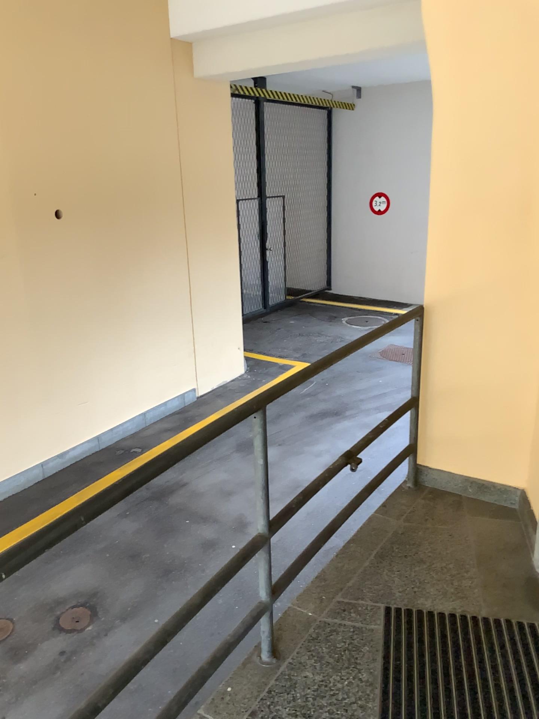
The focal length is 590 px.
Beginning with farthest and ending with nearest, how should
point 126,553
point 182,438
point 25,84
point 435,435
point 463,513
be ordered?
point 25,84
point 126,553
point 435,435
point 463,513
point 182,438

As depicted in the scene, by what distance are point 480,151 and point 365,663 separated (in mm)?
2057

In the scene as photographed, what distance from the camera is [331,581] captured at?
237 cm

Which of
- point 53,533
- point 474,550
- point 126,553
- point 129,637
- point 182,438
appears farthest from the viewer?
point 126,553

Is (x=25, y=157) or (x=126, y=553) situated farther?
(x=25, y=157)

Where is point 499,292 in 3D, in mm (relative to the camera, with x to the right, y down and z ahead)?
(1026, -264, 2635)

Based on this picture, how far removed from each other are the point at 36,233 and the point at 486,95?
3.60m

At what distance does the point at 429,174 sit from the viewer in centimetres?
267

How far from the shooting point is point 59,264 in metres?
4.99

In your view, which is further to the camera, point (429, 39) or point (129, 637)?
point (129, 637)

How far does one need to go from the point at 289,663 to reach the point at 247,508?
8.57 ft

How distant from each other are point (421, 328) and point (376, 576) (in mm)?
1159

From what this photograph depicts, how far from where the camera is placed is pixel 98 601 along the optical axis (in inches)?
141

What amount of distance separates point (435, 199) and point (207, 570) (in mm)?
2627

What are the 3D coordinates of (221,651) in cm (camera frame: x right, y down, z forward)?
(-14, 92, 182)

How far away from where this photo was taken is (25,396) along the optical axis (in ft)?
16.2

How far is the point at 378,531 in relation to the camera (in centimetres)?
269

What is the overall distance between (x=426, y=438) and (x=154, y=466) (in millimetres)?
1991

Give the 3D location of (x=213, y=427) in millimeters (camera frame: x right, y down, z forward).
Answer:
(-151, 207, 1636)

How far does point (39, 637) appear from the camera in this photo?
10.9 ft

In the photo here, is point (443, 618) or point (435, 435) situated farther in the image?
point (435, 435)

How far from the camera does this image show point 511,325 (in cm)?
264

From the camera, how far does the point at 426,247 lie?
2756 millimetres
